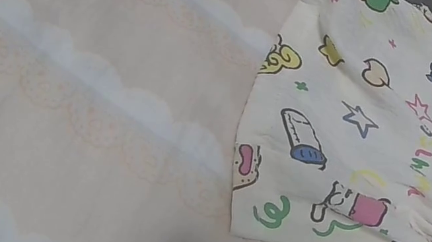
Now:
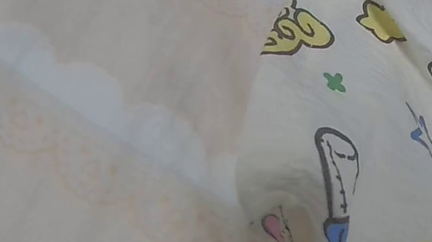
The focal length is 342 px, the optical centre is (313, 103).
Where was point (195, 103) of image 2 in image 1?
[218, 124]
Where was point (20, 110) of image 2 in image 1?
[98, 118]
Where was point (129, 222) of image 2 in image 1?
[176, 197]
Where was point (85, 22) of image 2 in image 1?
[141, 59]
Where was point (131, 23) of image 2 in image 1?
[174, 64]
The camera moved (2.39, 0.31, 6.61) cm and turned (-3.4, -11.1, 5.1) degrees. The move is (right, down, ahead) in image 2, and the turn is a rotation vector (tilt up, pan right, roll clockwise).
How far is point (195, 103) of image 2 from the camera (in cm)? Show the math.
Same point in image 1: (218, 124)
Lens distortion: small
Corrected for the turn = (218, 124) rotated by (3.4, 11.1, -5.1) degrees = (288, 108)
Parallax in x = 288 - 195 = 93 px
Pixels from centre = 288 - 313 = -25 px
Depth = (focal length * move right - pixels from centre * move ahead) / parallax = (342 * 2.39 - (-25) * 6.61) / 93 = (817.38 - (-165.25)) / 93 = 982.63 / 93 = 10.6 cm
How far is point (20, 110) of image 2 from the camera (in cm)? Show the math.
Same point in image 1: (98, 118)
Lens distortion: too large to triangulate
Estimated depth: about 8.6 cm
